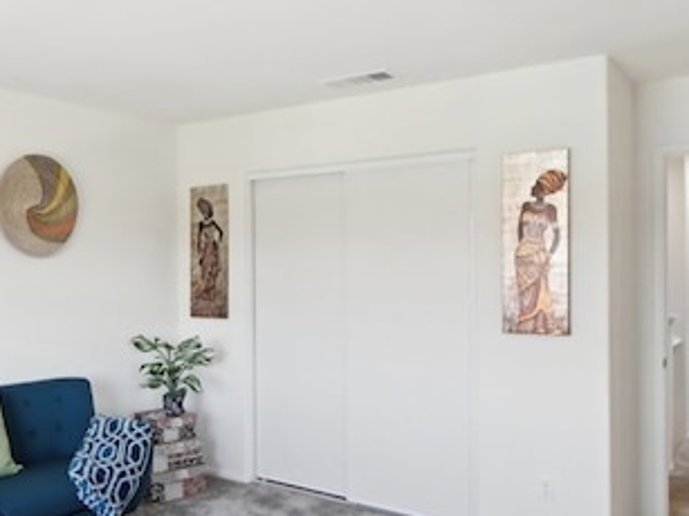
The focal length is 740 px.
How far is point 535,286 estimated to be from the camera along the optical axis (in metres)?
3.82

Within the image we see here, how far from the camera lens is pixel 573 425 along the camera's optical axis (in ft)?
12.3

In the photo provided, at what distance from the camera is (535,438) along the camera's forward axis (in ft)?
12.7

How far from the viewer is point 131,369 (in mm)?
4606

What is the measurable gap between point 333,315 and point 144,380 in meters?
1.30

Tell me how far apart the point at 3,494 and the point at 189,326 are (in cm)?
212

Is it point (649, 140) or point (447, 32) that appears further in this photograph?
point (649, 140)

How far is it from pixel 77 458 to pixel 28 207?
143cm

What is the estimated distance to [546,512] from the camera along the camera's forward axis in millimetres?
3838

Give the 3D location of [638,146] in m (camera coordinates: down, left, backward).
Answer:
(-0.60, -1.54, -4.32)

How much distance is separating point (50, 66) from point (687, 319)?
5451 mm

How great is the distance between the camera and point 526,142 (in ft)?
12.7

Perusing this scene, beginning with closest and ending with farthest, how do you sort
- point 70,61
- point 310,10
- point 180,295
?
point 310,10 → point 70,61 → point 180,295

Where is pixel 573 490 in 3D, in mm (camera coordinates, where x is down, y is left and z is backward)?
(1095, -1048, -3759)

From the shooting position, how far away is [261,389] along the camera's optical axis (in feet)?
16.1

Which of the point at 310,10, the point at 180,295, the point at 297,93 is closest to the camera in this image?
the point at 310,10

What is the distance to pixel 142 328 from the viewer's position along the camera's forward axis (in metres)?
4.69

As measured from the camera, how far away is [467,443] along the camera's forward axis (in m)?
4.21

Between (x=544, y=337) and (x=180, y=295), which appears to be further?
(x=180, y=295)

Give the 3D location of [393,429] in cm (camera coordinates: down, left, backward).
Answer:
(100, -26, -443)

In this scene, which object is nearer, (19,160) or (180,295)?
(19,160)

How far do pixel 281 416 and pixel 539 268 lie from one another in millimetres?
1956

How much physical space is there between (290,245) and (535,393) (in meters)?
1.73
